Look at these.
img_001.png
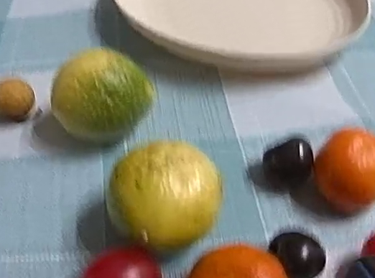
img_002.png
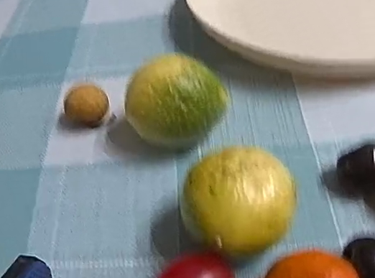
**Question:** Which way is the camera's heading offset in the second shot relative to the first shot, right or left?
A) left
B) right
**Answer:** A

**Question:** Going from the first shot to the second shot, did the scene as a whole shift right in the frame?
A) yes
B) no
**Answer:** A

